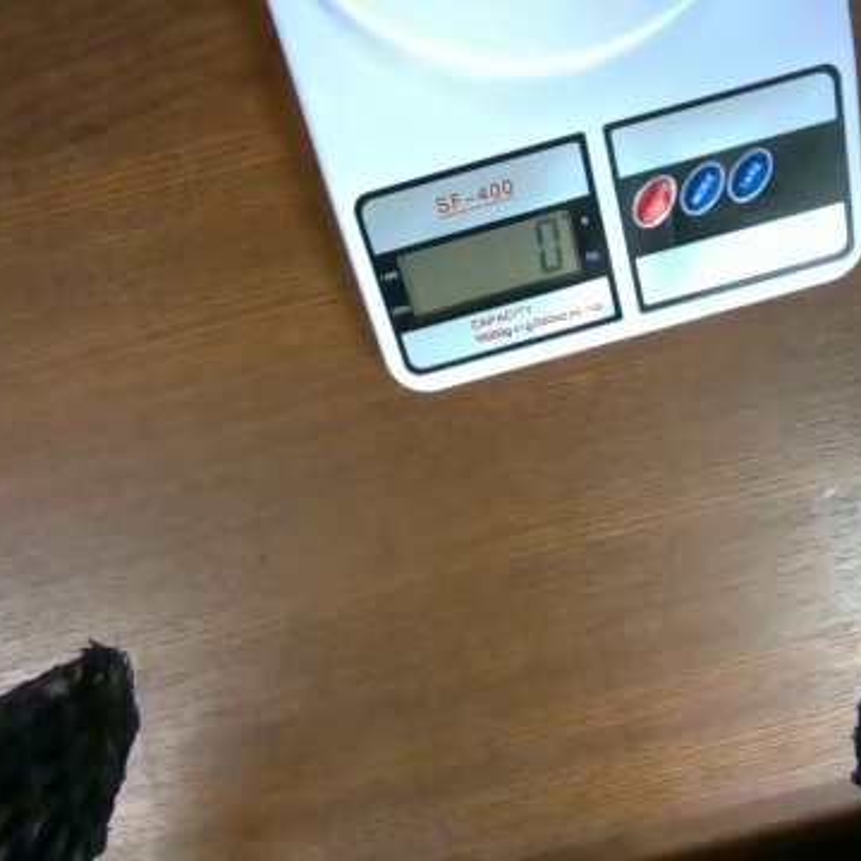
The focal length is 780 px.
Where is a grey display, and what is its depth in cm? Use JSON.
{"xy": [517, 254], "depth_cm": 22.9}
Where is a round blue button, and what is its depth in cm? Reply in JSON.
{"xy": [704, 182], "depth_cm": 22.6}
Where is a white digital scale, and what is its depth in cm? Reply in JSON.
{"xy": [591, 159], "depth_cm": 22.1}
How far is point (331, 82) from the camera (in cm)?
21.0
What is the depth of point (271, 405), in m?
0.257
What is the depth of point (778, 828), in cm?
31.3
